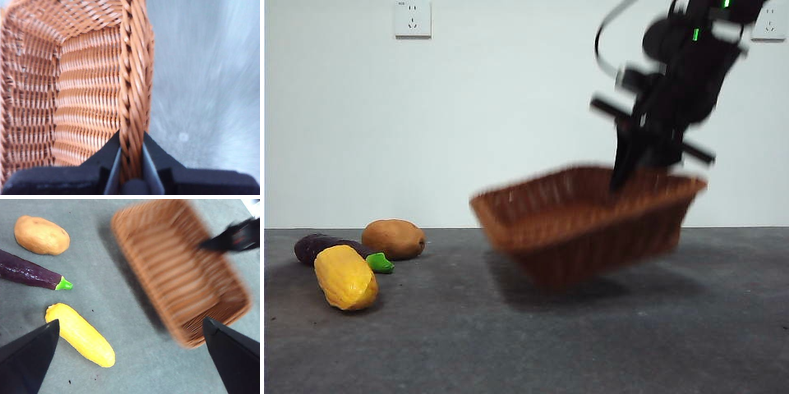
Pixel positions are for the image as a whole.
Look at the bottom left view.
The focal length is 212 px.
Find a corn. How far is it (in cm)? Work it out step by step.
Pixel: (79, 333)
Edges: (49, 306), (113, 364)
Apparent size = sqrt((113 - 49)**2 + (364 - 306)**2) = 86 px
True size ~ 13.6 cm
Distance from the camera = focal length * true size / apparent size = 212 * 13.6 / 86 = 33.5 cm
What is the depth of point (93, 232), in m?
0.487
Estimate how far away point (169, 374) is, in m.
0.398
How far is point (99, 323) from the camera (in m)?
0.385
